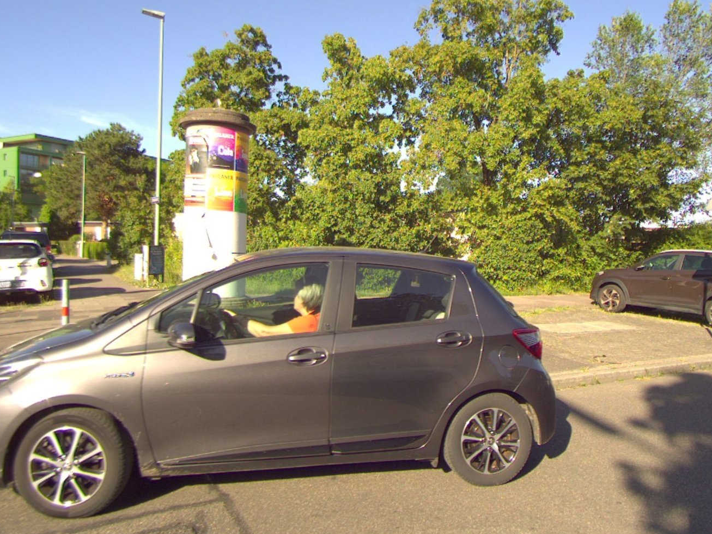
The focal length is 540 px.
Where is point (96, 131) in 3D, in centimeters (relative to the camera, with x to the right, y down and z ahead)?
(-2493, -1248, 5141)

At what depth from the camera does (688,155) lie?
55.7ft

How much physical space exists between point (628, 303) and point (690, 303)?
2.55 metres

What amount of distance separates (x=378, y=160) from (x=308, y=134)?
300 cm

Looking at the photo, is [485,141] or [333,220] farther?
[333,220]

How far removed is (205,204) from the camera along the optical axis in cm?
1133

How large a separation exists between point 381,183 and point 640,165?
912 centimetres

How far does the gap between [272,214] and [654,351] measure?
42.7ft

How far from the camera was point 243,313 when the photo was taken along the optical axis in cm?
316

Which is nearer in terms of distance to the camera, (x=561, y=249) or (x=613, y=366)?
(x=613, y=366)

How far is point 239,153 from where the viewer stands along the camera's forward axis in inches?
462

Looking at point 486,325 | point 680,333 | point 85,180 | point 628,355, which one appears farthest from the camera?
point 85,180

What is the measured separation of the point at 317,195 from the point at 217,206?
6.17 m

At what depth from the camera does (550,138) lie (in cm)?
1799

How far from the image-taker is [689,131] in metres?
16.6

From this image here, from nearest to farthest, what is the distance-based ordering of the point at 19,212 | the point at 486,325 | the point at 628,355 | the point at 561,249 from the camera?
the point at 486,325 → the point at 628,355 → the point at 561,249 → the point at 19,212

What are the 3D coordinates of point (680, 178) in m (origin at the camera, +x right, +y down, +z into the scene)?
(11.24, -2.95, 18.46)

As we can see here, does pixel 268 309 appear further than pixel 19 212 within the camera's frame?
No

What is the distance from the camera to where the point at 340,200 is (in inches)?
653

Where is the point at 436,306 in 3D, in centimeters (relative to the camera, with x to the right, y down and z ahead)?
(68, 32, 460)

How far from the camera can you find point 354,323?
3644 mm

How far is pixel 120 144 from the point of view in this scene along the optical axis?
51.7m

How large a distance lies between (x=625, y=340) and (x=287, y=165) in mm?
15603
